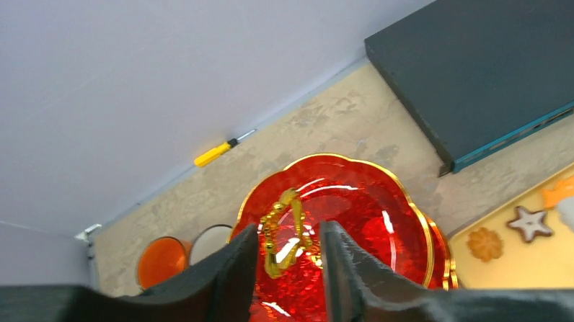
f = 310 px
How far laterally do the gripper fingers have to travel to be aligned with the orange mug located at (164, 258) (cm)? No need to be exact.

left: 22 centimetres

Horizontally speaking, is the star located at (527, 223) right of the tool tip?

yes

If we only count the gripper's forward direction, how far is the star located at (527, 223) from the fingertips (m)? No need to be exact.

0.14 metres

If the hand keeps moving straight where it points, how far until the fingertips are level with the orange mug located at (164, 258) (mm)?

152 millimetres

